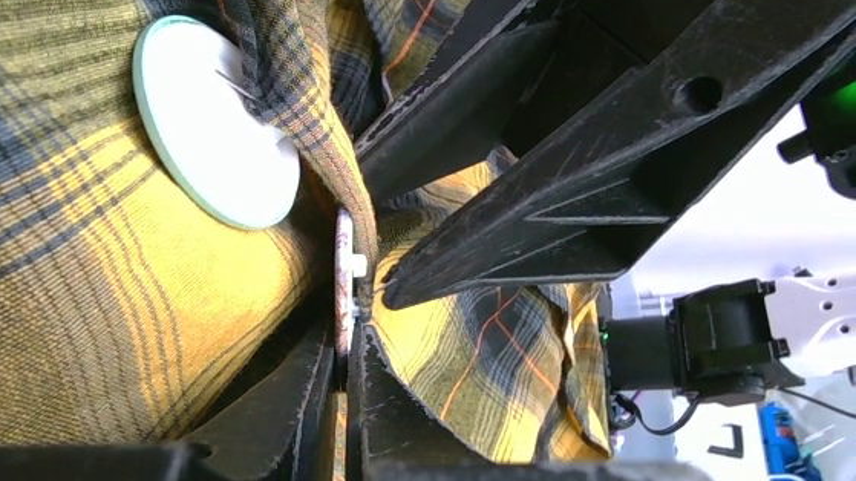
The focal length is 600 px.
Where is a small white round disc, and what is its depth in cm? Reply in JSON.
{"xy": [231, 160], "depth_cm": 11.3}
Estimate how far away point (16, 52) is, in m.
0.084
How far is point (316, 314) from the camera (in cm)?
14.0
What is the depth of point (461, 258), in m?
0.141
